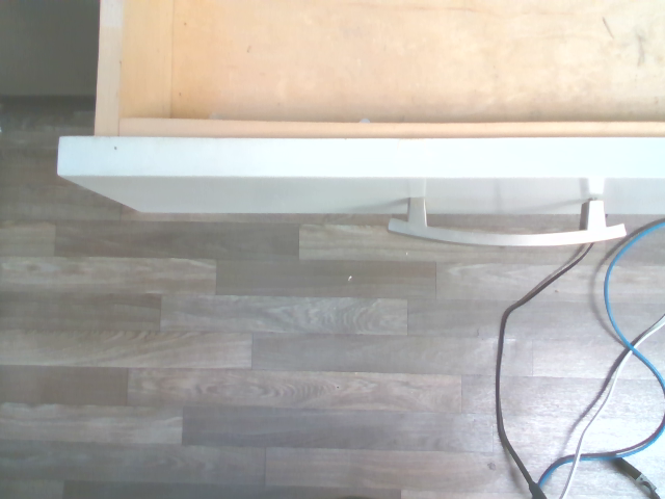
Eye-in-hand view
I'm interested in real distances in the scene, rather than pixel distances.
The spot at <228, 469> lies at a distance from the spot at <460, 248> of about 573 millimetres.
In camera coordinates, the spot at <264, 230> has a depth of 1155 millimetres.
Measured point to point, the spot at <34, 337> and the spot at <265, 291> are 429 millimetres apart.
